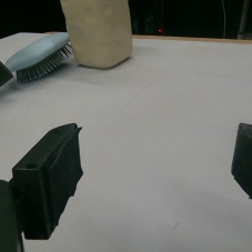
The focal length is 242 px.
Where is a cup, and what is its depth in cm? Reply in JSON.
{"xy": [97, 29], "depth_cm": 33.6}
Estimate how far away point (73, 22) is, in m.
0.348
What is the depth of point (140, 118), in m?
0.249
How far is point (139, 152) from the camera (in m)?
0.204
